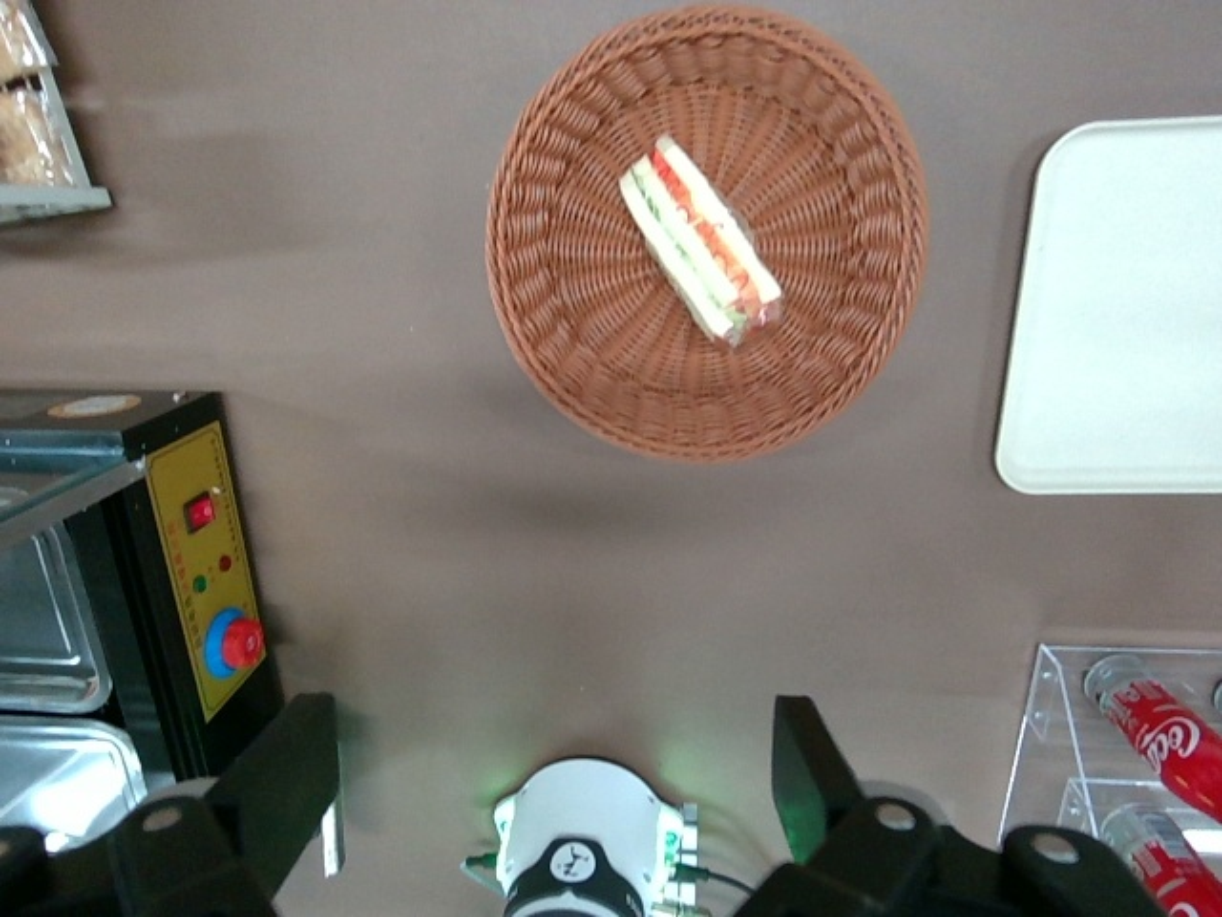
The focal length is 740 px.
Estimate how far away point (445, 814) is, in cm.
75.8
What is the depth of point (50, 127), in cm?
52.8
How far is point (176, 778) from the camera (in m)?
0.59
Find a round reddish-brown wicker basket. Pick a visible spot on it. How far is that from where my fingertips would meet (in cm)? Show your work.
Where the fingertips would meet: pixel (561, 705), depth ≈ 16.3 cm
Round reddish-brown wicker basket: pixel (791, 128), depth ≈ 49.9 cm
Forward = object depth − fingertip depth = 49.9 − 16.3 = 33.6 cm
Right of the fingertips ≈ 13.1 cm
Down from the fingertips ≈ -28.2 cm
Distance = √(forward² + right² + down²) = √(33.6² + 13.1² + (-28.2)²) = 45.8 cm
